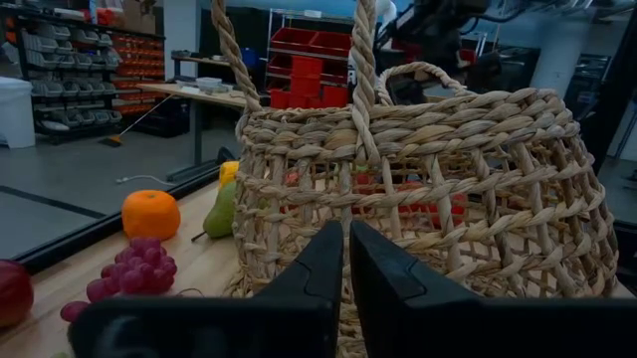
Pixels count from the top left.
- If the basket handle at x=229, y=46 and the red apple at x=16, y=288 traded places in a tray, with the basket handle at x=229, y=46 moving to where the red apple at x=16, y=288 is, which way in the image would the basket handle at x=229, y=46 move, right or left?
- Left.
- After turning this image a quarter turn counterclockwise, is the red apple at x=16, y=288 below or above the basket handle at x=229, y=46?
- Below.
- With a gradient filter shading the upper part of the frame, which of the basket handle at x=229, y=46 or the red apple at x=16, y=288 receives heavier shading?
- The basket handle.
